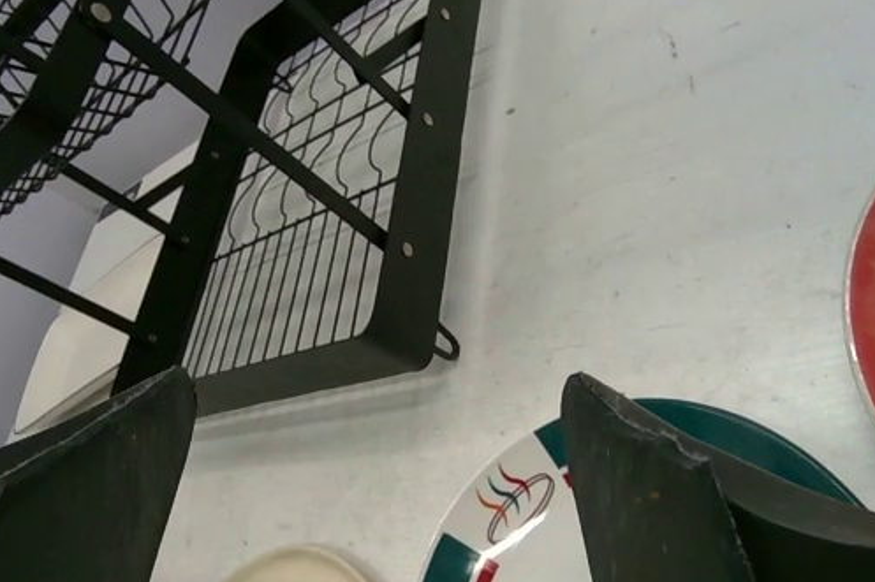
Prompt: Would you say the gripper sits to the left of the rack seen at 296,282?
Response: no

Prompt: Is a 430 millimetres forward movement of the gripper going to overshoot the rack seen at 296,282 with the fingertips?
Response: yes

